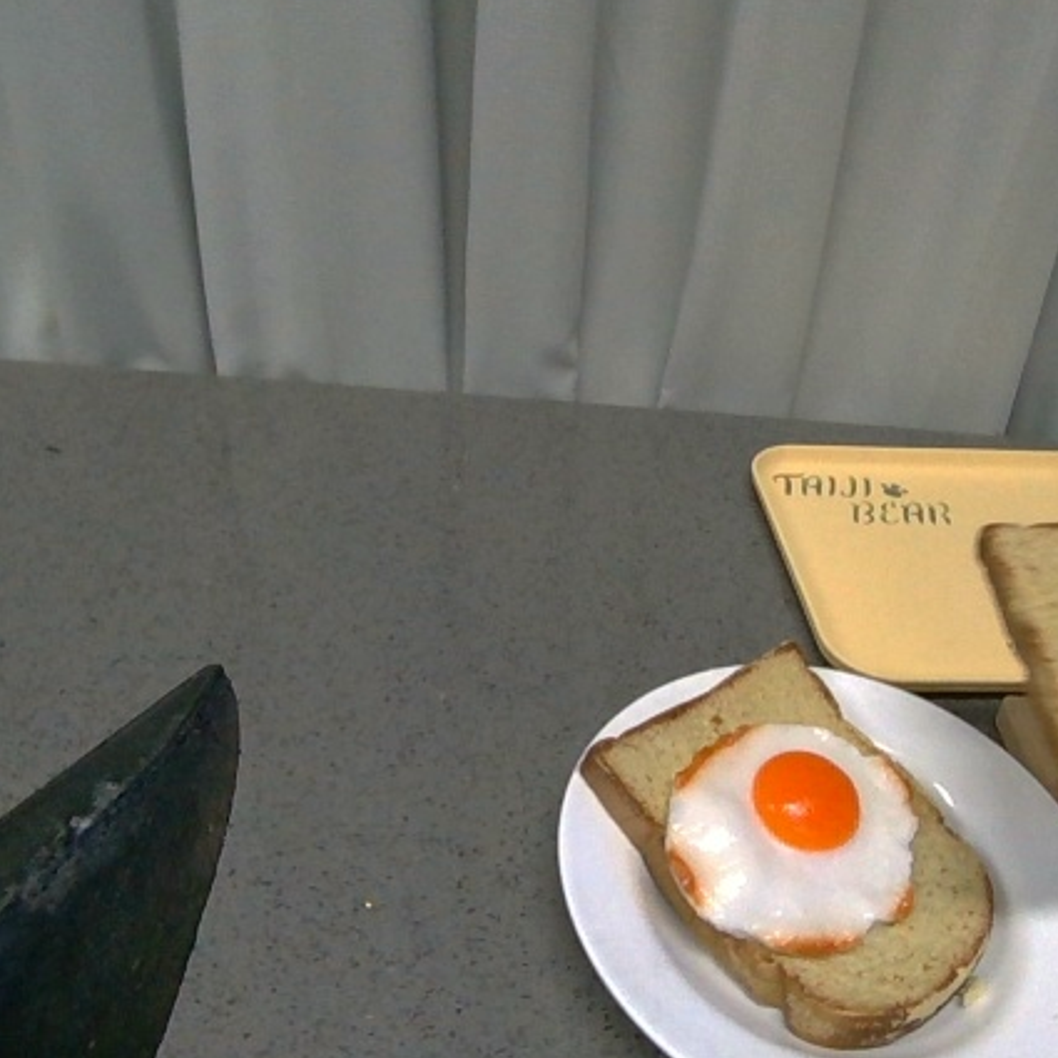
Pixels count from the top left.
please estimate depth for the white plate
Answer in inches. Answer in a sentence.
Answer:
The camera is 12.6in from the white plate.
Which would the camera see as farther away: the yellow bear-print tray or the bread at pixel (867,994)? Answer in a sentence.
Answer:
The yellow bear-print tray is more distant.
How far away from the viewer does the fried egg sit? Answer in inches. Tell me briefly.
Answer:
Somewhere near 13.4in.
